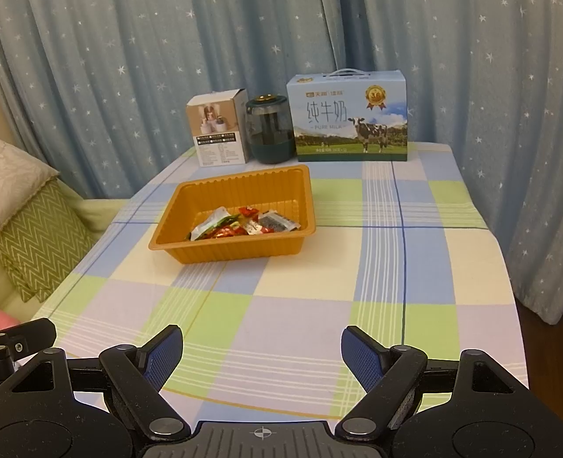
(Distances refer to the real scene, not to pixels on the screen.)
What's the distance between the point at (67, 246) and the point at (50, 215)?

5.9 in

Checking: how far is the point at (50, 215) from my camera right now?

42.8 in

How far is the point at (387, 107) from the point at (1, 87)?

65.6 in

